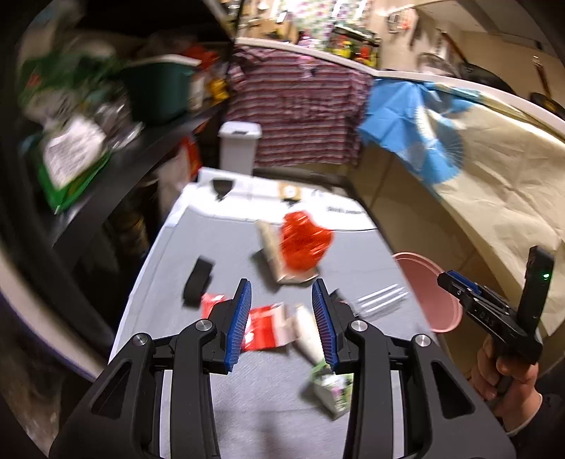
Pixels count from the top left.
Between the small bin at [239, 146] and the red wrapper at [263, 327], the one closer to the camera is the red wrapper.
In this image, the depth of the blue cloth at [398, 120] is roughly seventy-five centimetres.
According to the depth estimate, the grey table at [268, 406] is eighteen centimetres from the camera.
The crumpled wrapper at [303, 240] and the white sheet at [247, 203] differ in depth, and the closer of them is the crumpled wrapper.
